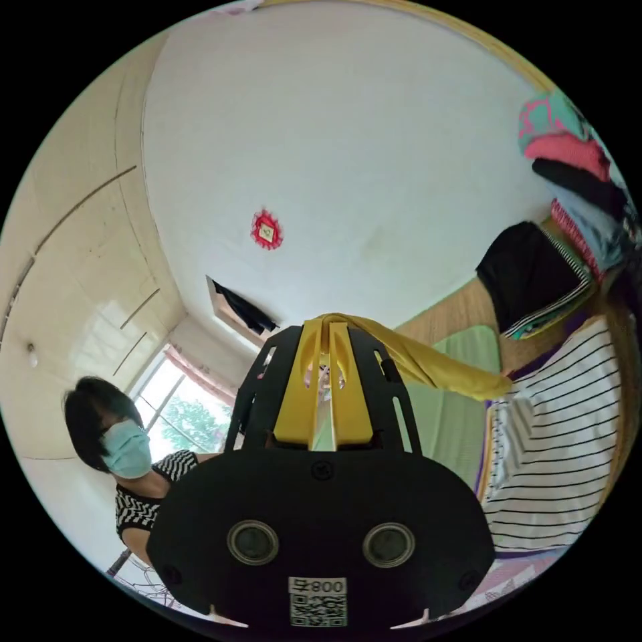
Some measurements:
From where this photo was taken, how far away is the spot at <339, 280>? 1.04 metres.
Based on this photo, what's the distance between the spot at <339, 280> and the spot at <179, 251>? 1.78 metres.
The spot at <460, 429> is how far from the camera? 0.41 metres.
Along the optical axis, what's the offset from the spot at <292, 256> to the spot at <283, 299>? 0.35 metres.
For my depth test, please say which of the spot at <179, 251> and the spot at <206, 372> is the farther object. The spot at <206, 372>.
